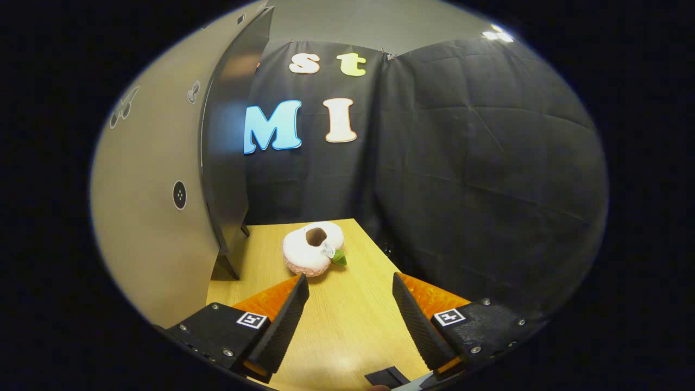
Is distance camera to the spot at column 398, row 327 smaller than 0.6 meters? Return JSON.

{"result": true}

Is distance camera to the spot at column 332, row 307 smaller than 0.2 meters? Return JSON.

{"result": false}

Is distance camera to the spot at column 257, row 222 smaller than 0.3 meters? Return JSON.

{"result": false}

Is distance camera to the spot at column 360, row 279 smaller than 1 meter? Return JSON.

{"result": true}

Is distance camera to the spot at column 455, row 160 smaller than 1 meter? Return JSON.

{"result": true}

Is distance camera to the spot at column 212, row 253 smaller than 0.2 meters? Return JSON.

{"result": false}

